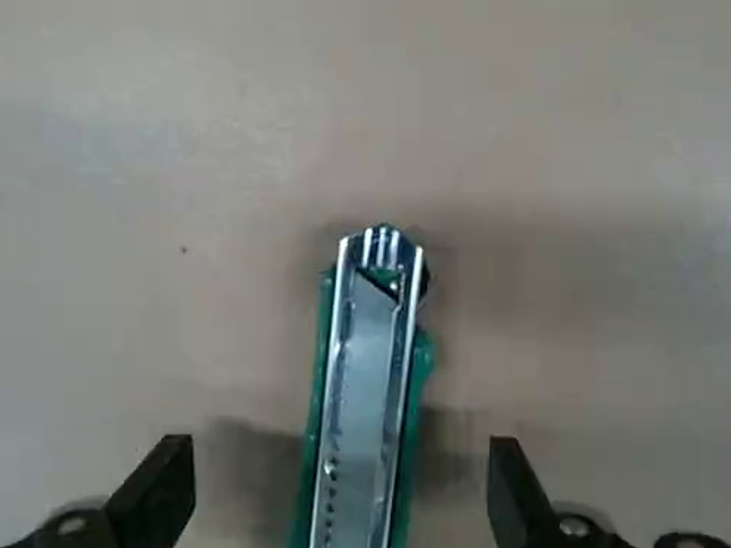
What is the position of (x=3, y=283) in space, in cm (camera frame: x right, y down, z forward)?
(-10.3, 0.3, 16.4)

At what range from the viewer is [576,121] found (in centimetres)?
14.5

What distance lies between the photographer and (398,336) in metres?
0.135

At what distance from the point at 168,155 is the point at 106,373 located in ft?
0.213

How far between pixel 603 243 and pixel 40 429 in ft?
0.552

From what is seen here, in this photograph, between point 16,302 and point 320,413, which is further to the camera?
point 16,302

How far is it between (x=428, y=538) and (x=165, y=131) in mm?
135

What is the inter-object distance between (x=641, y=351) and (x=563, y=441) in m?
0.032

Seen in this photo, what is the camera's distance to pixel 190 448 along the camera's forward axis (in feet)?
0.463

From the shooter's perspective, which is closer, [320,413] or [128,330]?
[320,413]

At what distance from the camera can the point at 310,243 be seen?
15.5 cm

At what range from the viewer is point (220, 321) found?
160 mm

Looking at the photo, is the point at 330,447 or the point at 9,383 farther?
the point at 9,383

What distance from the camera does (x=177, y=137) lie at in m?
0.154

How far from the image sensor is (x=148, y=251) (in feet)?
0.522

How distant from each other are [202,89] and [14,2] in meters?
0.057

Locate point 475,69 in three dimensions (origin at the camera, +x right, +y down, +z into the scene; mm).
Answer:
(28, -53, 145)

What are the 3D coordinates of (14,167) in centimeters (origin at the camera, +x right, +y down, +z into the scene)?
(-9.8, -3.0, 15.9)

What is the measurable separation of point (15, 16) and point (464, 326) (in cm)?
14.7

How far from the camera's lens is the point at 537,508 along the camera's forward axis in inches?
4.19

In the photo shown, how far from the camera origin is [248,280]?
0.158 meters
